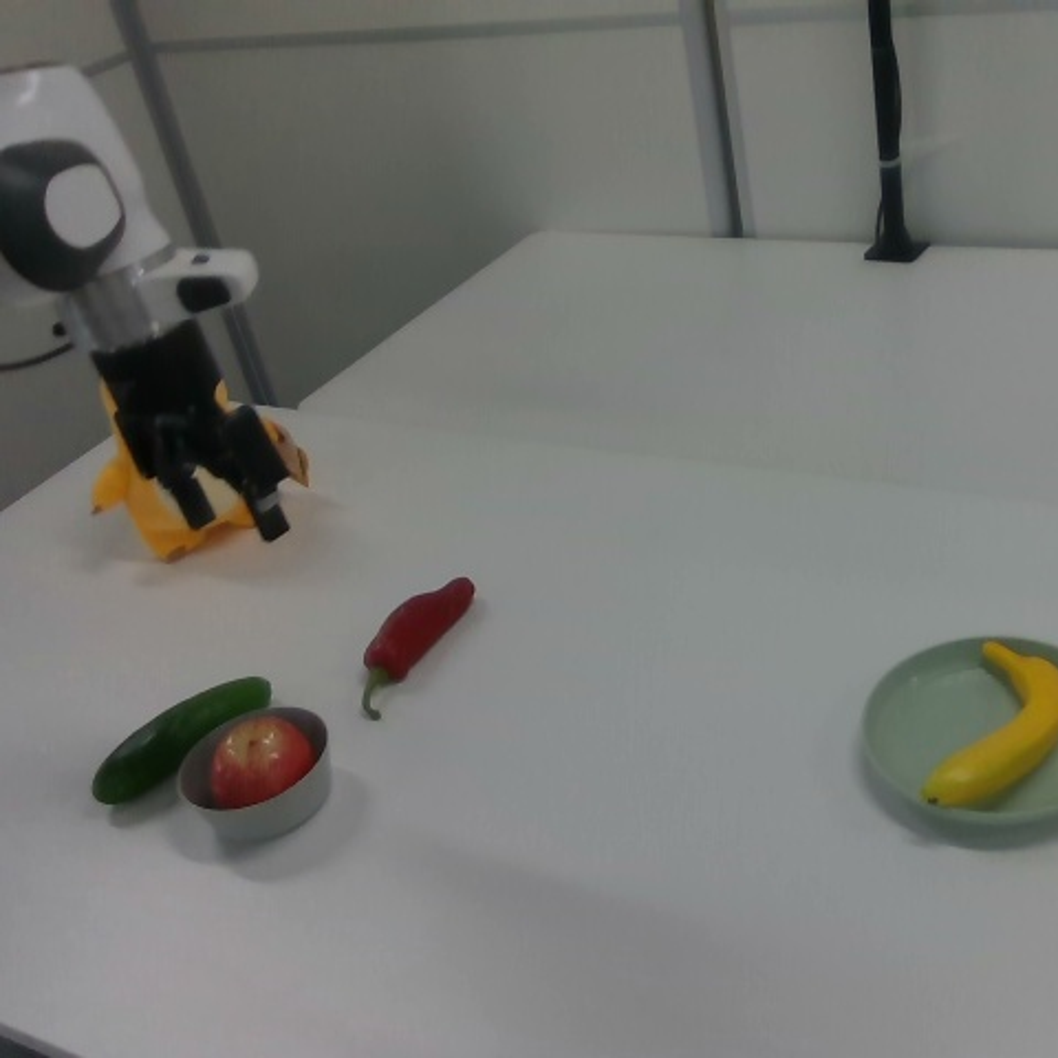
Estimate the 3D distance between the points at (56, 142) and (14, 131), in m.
0.025
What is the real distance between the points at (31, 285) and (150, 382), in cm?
13.6
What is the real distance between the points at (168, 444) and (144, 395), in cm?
5.9
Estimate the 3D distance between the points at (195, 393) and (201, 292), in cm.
7.5
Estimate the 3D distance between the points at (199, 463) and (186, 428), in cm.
2.7
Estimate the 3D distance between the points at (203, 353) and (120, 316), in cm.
6.7
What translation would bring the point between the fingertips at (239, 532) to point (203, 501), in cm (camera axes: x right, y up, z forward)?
-3.5, 2.4, 2.2
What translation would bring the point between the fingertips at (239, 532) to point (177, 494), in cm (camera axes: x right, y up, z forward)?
-4.8, 2.9, 0.3
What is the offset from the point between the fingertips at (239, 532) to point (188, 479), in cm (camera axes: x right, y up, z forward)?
-4.3, 4.1, 1.1
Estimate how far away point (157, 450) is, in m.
0.983
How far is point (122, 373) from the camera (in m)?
0.915
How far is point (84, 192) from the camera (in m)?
0.813
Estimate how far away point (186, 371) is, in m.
0.929
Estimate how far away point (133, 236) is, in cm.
88.5
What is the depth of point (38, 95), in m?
0.826
